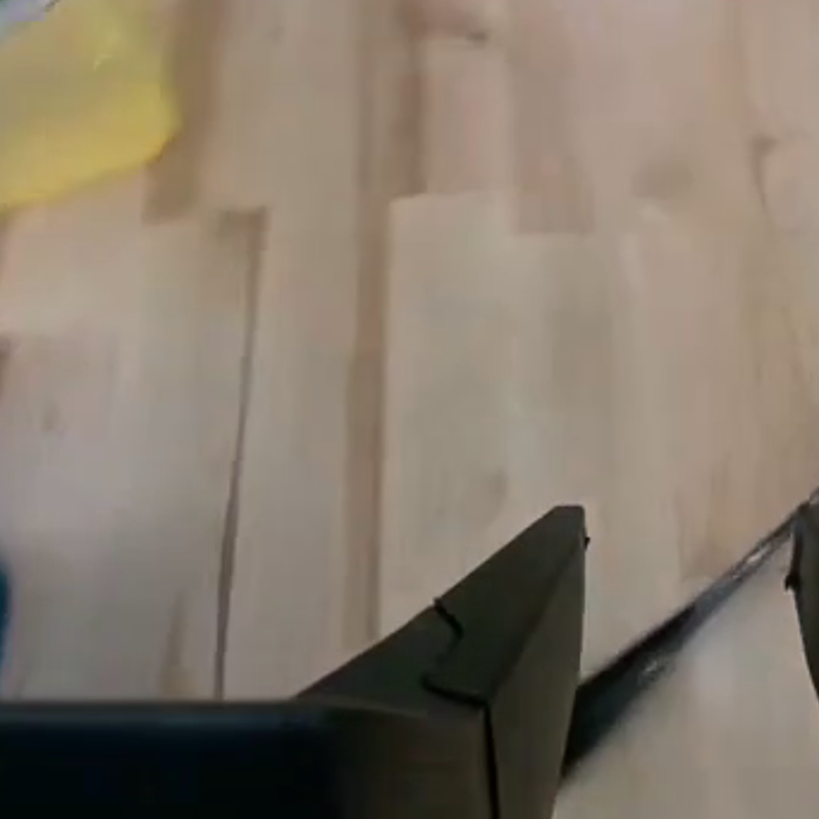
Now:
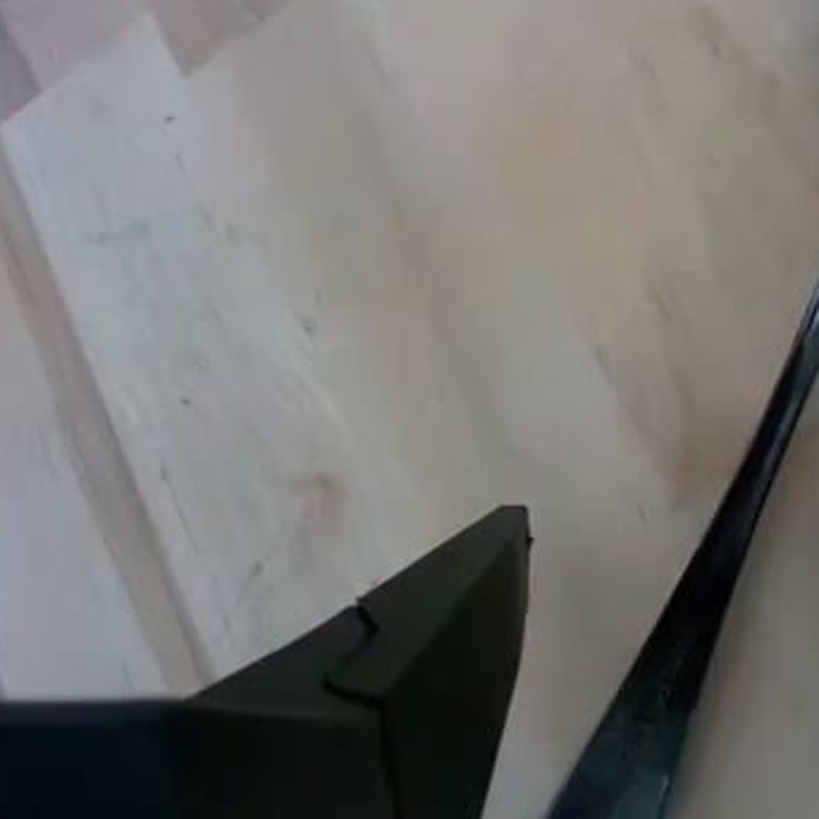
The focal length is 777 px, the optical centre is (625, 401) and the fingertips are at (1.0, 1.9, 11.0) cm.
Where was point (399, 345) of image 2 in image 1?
[569, 430]
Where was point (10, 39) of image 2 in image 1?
[420, 146]
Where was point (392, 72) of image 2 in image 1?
[631, 297]
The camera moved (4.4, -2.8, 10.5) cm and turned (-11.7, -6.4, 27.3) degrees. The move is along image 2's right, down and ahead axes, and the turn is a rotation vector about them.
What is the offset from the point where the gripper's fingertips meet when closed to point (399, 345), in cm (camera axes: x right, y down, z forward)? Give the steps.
In image 1: (569, 430)
Lens distortion: small
Corrected for the turn = (569, 430) rotated by (11.7, 6.4, -27.3) degrees = (635, 278)
Disparity in x = 635 − 399 = 236 px
Pixels from centre = 635 − 625 = 10 px
Depth = (focal length × move right − pixels from centre × move ahead) ÷ disparity = (777 × 4.4 − 10 × 10.5) ÷ 236 = (3418.8 − 105) ÷ 236 = 3313.8 ÷ 236 = 14.0 cm
Right of the camera = (x − centre x) × depth ÷ focal length = (399 − 625) × 14.0 ÷ 777 = -4.1 cm
Down from the camera = (y − centre y) × depth ÷ focal length = (345 − 401) × 14.0 ÷ 777 = -1.0 cm
From the fingertips = (right, down, depth) − fingertips = (-4.1, -1.0, 14.0) − (1.0, 1.9, 11.0) = (-5.1, -2.9, 3.0) cm
Is that point where the fingertips would close? no
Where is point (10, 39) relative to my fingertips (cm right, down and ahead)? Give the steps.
In image 1: (420, 146)
Lens distortion: small
Corrected for the turn = (420, 146) rotated by (11.7, 6.4, -27.3) degrees = (360, 86)
Disparity in x = 360 − 10 = 350 px
Pixels from centre = 360 − 625 = -265 px
Depth = (focal length × move right − pixels from centre × move ahead) ÷ disparity = (777 × 4.4 − (-265) × 10.5) ÷ 350 = (3418.8 − (-2782.5)) ÷ 350 = 6201.3 ÷ 350 = 17.7 cm
Right of the camera ≈ -14.2 cm
Down from the camera ≈ -8.4 cm
From the fingertips = (right, down, depth) − fingertips = (-14.2, -8.4, 17.7) − (1.0, 1.9, 11.0) = (-15.2, -10.3, 6.7) cm
Is that point where the fingertips would close? no
